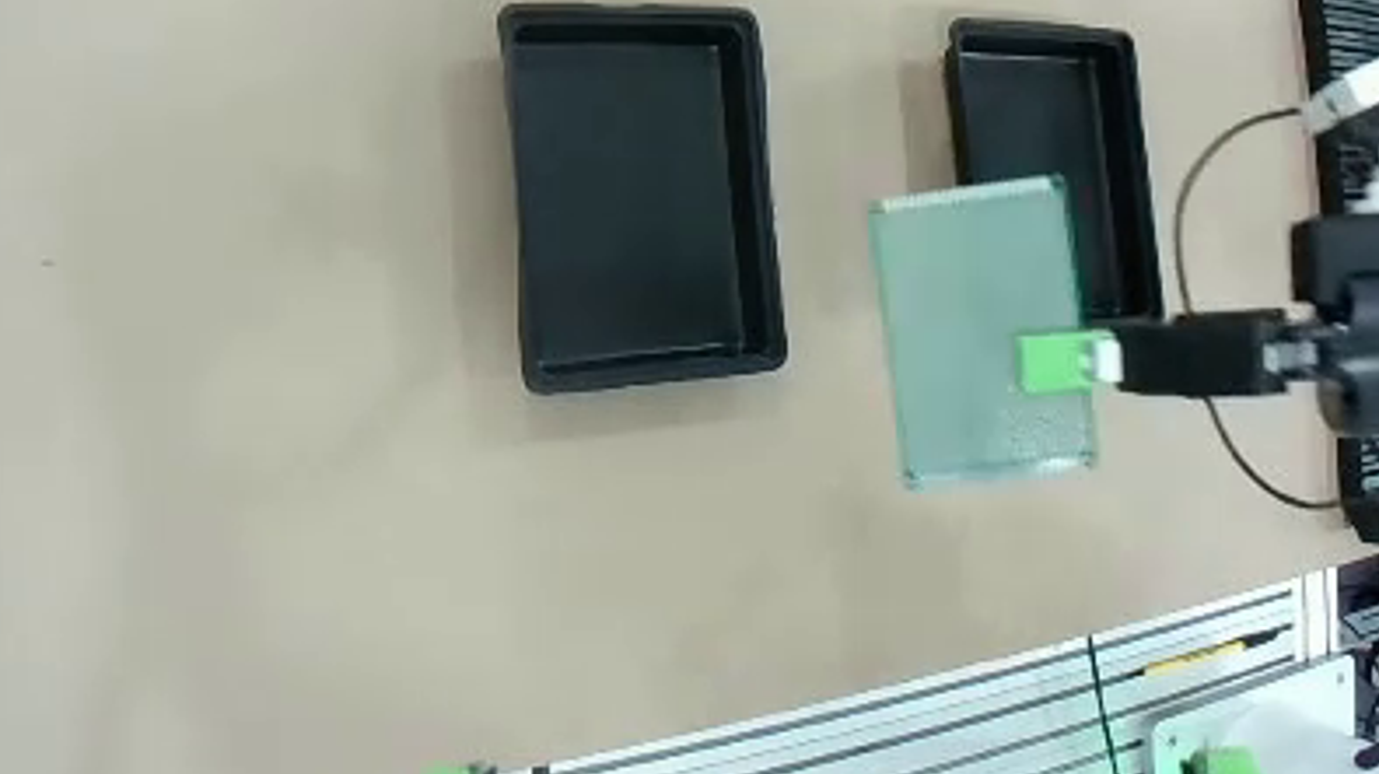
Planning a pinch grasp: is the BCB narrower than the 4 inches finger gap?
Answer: Yes.
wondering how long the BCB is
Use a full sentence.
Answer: The overall length of the BCB works out to 4.7 inches.
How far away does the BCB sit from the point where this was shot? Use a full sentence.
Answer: The BCB lies at roughly 20.2 inches from the camera.
